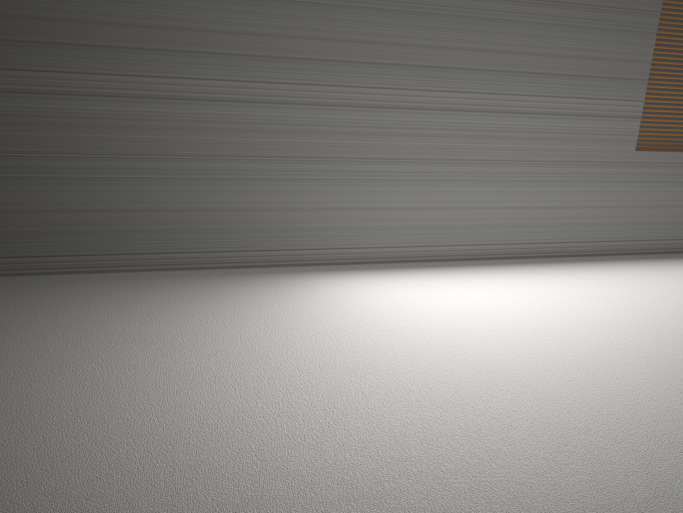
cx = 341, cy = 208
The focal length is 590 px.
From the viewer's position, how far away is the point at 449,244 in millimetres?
3389

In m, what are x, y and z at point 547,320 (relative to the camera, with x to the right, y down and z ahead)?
(0.94, 0.51, 2.69)

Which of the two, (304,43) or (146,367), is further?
(304,43)

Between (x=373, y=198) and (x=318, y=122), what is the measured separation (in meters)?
0.52

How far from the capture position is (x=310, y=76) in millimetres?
2941

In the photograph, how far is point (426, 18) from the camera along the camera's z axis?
302 cm

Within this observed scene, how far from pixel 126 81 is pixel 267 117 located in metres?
0.67

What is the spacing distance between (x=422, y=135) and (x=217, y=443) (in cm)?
199

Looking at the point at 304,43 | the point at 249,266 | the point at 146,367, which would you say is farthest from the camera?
the point at 249,266

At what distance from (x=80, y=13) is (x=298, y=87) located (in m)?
1.03

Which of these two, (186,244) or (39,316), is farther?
(186,244)

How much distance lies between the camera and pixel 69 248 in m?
2.85

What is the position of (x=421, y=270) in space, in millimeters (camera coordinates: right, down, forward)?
(438, 335, 3242)

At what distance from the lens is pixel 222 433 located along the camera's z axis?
1.75 metres

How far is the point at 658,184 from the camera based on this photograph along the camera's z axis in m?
3.67

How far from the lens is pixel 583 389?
2.12 meters

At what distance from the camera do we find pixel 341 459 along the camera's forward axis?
1670 mm

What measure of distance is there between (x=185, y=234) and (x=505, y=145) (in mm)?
1812

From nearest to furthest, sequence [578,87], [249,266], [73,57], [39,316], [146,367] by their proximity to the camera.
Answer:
1. [146,367]
2. [39,316]
3. [73,57]
4. [249,266]
5. [578,87]

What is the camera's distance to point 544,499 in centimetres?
156

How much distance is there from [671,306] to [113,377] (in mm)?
2594

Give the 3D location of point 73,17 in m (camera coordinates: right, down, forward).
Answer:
(-1.18, -0.84, 2.60)

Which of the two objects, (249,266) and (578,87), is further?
(578,87)
